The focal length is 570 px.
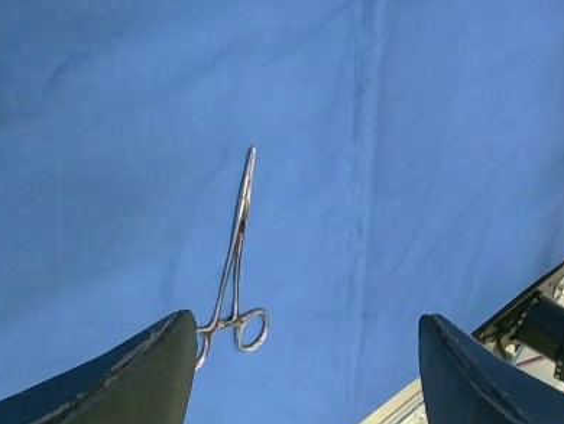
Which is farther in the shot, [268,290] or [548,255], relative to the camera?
[548,255]

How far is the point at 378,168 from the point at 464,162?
0.331 ft

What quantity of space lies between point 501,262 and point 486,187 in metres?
0.116

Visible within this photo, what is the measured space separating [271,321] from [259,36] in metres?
0.164

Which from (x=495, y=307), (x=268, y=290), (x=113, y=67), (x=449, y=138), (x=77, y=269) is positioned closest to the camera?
(x=113, y=67)

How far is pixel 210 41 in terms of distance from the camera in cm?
23.9

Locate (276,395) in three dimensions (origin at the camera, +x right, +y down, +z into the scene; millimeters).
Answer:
(-3, 122, 372)

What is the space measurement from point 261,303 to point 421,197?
141 millimetres

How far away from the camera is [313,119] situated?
0.967 feet

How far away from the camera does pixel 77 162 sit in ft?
0.732

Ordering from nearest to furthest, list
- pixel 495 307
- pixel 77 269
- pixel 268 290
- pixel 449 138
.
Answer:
pixel 77 269
pixel 268 290
pixel 449 138
pixel 495 307

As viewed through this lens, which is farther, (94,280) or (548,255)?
(548,255)

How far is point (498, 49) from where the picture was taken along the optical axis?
38.0cm

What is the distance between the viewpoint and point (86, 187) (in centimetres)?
22.9

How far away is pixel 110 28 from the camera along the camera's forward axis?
21.2 cm

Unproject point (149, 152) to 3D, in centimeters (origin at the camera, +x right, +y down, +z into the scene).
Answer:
(-5.4, -2.4, 24.1)

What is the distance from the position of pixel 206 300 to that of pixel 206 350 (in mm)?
32

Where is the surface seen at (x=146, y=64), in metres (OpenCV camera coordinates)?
(-0.051, -0.056, 0.226)

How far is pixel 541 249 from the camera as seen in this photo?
591 millimetres

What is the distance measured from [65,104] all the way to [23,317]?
0.285 ft

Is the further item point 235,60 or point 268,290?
point 268,290

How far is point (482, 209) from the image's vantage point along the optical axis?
1.503 ft

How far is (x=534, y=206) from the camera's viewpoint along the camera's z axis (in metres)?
0.527
